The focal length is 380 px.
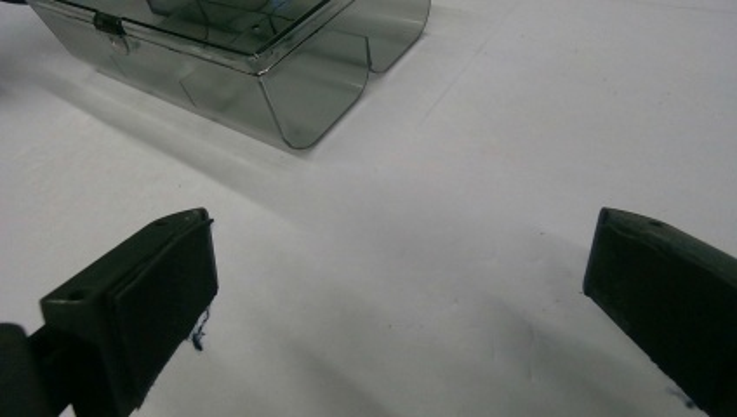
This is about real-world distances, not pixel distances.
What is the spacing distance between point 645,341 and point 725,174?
96 mm

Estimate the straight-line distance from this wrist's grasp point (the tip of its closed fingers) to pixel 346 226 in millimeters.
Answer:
30

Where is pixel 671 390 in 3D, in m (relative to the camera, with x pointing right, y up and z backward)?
(0.076, -0.045, -0.094)

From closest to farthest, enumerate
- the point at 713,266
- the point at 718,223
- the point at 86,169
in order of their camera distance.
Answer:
1. the point at 713,266
2. the point at 718,223
3. the point at 86,169

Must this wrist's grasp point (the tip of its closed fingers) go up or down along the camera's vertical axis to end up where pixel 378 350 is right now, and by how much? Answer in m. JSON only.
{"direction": "down", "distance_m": 0.035}

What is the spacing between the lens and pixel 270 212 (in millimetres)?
146

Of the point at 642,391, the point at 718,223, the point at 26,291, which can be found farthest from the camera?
the point at 26,291

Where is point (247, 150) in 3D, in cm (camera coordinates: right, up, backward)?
(-5.4, 2.6, -17.0)

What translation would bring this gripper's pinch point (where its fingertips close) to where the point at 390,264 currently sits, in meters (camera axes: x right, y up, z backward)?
(-0.001, -0.012, -0.013)

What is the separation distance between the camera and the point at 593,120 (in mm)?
152

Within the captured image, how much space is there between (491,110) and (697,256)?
112 millimetres

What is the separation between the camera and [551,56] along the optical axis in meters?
0.181

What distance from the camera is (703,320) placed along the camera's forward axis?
62mm

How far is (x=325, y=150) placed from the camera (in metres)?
0.163

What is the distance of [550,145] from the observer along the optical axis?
14.7 centimetres

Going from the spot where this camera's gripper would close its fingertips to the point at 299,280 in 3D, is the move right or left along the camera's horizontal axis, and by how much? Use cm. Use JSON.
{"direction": "left", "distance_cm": 3.2}

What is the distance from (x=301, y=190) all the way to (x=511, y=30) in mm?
144

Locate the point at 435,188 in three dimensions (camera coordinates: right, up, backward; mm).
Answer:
(25, 7, -142)

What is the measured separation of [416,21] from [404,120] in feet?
0.215

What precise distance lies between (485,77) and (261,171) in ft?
0.370

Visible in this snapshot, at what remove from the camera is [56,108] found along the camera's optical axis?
21.7 cm

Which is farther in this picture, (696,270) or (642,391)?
(642,391)

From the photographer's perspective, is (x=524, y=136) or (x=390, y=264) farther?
(x=524, y=136)

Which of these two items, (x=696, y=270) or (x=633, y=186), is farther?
(x=633, y=186)

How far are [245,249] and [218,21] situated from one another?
6.15 inches

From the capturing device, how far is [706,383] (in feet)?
0.199

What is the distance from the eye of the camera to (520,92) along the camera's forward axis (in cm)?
16.9
